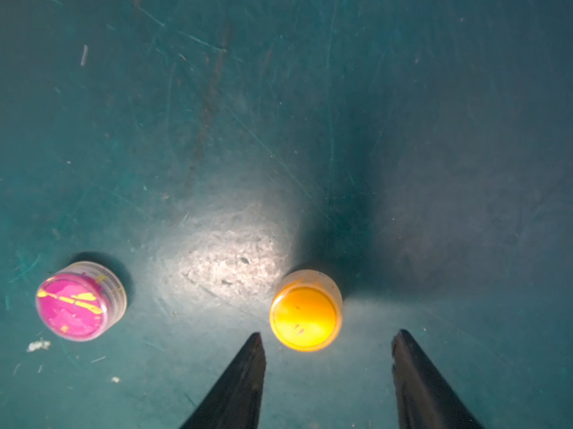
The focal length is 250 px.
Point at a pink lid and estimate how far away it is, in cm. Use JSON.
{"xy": [72, 305], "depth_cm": 11.6}
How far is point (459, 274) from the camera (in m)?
0.12
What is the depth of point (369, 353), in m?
0.13
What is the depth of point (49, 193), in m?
0.12
